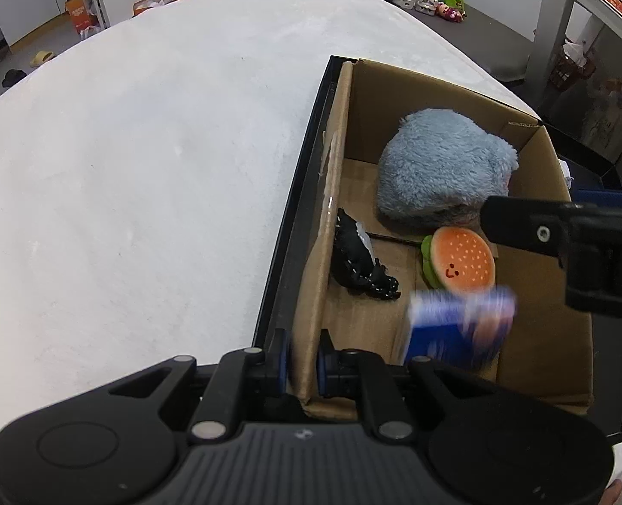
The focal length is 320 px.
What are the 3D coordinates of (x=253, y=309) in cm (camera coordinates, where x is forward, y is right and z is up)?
(20.3, -3.7, -3.7)

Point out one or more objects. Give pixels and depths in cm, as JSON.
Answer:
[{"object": "burger plush", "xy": [461, 259], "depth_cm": 19.2}, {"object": "white-covered table", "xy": [134, 167], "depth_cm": 24.8}, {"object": "fluffy blue plush", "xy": [440, 167], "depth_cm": 17.0}, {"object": "cardboard box", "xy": [332, 180], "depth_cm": 12.6}, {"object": "blurred blue packet", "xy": [456, 330], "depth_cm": 15.2}]

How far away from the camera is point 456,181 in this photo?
16.8cm

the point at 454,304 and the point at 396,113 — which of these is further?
the point at 396,113

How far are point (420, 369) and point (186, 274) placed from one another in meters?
0.172

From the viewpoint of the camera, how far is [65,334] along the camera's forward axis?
0.591 feet

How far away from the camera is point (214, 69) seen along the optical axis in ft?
1.031

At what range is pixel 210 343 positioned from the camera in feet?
0.628

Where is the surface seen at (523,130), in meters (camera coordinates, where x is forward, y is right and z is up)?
(0.182, 0.155, 0.090)

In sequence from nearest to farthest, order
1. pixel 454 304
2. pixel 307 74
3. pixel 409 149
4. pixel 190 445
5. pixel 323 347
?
pixel 190 445, pixel 323 347, pixel 454 304, pixel 409 149, pixel 307 74

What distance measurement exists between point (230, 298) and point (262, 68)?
26.5cm

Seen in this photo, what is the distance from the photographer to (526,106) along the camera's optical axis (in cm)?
32.2

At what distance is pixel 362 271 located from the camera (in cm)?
18.6

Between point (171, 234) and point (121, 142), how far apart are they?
13.2 cm

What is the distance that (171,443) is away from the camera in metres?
0.051

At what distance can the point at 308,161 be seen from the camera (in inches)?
9.27

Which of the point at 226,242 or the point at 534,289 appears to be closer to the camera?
the point at 534,289
